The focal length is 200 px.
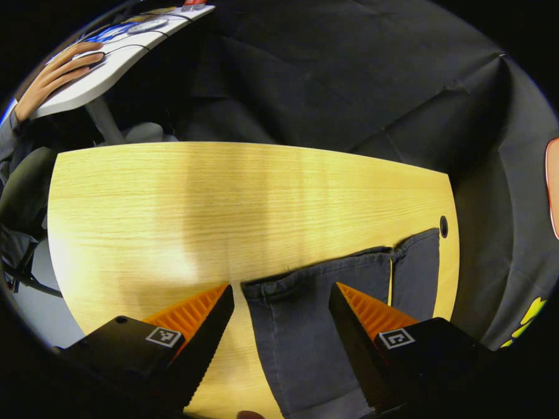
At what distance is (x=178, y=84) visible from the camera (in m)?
0.620

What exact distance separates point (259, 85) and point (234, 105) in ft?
0.648

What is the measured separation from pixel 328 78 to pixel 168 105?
0.739 m

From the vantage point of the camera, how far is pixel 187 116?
31.46 inches

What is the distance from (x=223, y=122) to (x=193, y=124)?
165 mm

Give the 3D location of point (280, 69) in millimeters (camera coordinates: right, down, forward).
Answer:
(-5, -508, 491)

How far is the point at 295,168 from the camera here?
18.1cm

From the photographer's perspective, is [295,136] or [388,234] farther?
[295,136]

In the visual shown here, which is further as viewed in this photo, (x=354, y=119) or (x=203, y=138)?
(x=203, y=138)

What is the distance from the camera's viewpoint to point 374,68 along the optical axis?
37.5cm

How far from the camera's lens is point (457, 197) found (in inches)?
16.33

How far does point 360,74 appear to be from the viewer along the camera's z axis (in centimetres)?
41.8

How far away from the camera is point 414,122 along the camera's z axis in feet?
1.624

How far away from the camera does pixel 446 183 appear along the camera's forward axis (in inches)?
14.52

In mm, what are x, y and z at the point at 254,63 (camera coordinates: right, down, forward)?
(-95, -565, 499)

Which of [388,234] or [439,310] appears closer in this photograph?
[388,234]

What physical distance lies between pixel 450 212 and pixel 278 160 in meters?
0.454

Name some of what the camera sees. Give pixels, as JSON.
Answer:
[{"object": "white desk", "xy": [102, 69]}, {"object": "chair", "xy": [25, 191]}]
